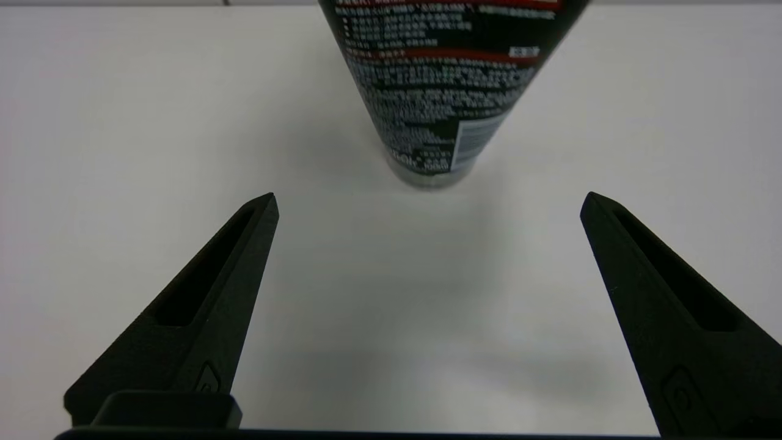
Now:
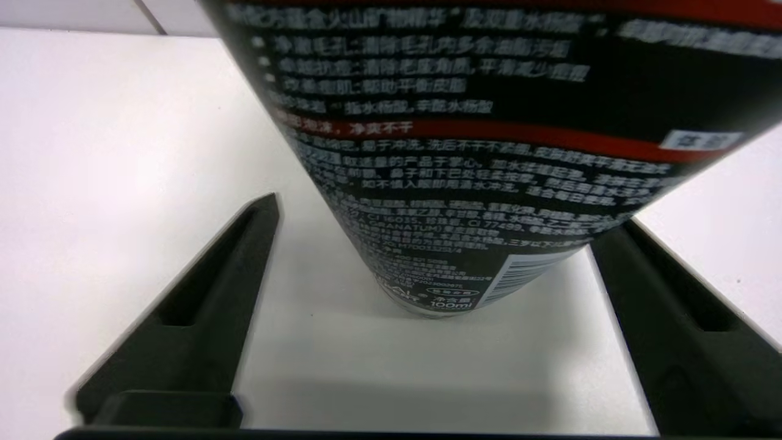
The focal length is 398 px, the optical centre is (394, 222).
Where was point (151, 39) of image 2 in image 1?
[217, 8]
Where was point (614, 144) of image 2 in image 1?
[485, 55]
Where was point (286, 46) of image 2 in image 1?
[355, 21]
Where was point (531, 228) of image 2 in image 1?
[467, 104]
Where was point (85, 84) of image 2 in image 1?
[176, 45]
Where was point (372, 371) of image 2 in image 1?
[391, 226]
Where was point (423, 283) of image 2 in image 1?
[418, 148]
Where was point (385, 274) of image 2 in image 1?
[396, 143]
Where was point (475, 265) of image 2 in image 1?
[443, 131]
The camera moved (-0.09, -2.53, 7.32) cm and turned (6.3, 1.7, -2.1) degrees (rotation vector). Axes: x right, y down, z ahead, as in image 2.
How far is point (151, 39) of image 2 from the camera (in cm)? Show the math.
Match in image 1: (217, 8)
Lens distortion: small
With the camera's turn undone = (217, 8) rotated by (-6.3, -1.7, 2.1) degrees = (219, 53)
Disparity in x = 219 - 151 = 68 px
Pixels from centre = 219 - 394 = -175 px
Depth = (focal length * move right - pixels from centre * move ahead) / disparity = (398 * (-0.09) - (-175) * 7.32) / 68 = (-35.82 - (-1281)) / 68 = 1245.18 / 68 = 18.3 cm
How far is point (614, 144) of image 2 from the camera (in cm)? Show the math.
Match in image 1: (485, 55)
Lens distortion: small
With the camera's turn undone = (485, 55) rotated by (-6.3, -1.7, 2.1) degrees = (474, 108)
Disparity in x = 474 - 614 = -140 px
Pixels from centre = 474 - 394 = 80 px
Depth = (focal length * move right - pixels from centre * move ahead) / disparity = (398 * (-0.09) - 80 * 7.32) / (-140) = (-35.82 - 585.6) / (-140) = -621.42 / (-140) = 4.4 cm
